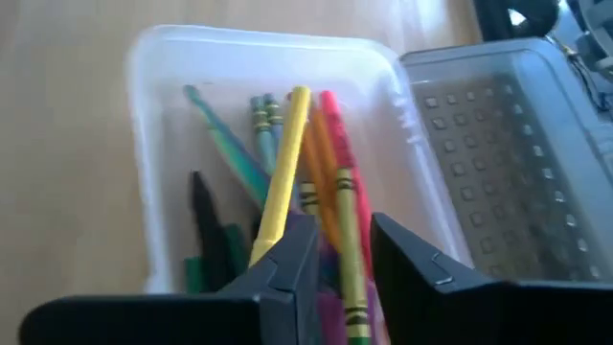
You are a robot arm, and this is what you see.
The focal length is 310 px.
The three-part move needed to put the fingertips on the supply box at x=269, y=43 is 3.3 centimetres to the left, 6.2 centimetres up and 8.2 centimetres forward.
Measured against the pink-red marker at x=337, y=132 and the orange pencil at x=327, y=176, the gripper tips sit closer to the orange pencil.
Along where the gripper points, the separation between its tips and the black pen at x=203, y=216 is 2.8 centimetres.
With respect to the gripper tips, the lateral displacement of the black pen at x=203, y=216 is 5.9 centimetres to the left.
